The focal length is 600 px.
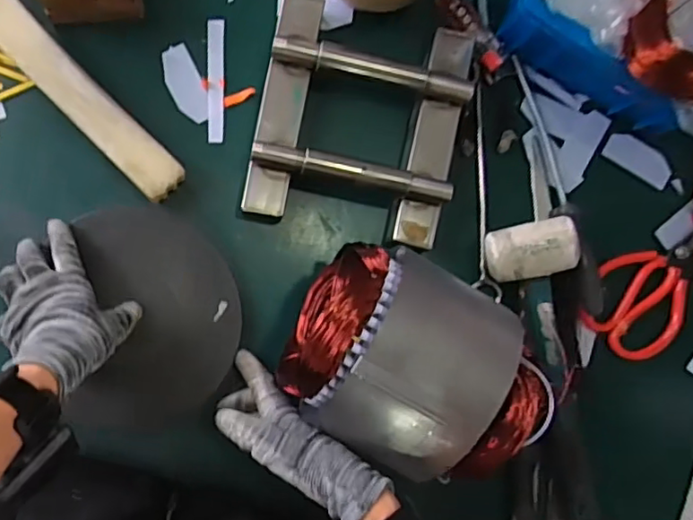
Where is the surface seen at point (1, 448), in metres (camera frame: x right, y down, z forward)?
(-0.208, 0.113, 0.321)

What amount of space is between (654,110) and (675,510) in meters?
0.369

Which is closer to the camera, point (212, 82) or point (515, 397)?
point (515, 397)

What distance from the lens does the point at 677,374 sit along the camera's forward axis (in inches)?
23.86

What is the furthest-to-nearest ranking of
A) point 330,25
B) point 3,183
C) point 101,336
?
point 330,25
point 3,183
point 101,336

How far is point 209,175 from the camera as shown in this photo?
21.53 inches

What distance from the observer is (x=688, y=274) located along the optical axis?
2.010 feet

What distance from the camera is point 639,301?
601mm

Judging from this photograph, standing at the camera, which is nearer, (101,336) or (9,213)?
(101,336)

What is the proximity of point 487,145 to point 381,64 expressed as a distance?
0.414 ft

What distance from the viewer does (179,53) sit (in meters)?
0.542

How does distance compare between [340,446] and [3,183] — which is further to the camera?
[3,183]

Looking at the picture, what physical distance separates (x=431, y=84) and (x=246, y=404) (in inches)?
12.67

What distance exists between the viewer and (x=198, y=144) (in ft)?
1.775

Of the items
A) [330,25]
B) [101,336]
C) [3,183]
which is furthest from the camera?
[330,25]

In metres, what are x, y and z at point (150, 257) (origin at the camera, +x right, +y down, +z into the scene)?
(-0.173, -0.002, 0.504)

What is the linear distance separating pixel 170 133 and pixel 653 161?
45.2 cm

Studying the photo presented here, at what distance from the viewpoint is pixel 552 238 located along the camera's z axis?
1.763ft

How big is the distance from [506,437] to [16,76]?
500 mm

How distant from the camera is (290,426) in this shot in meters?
0.447

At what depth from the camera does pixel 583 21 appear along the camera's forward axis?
1.731 ft

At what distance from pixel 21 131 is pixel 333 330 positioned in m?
0.335

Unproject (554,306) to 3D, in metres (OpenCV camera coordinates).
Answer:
(0.178, 0.044, 0.558)
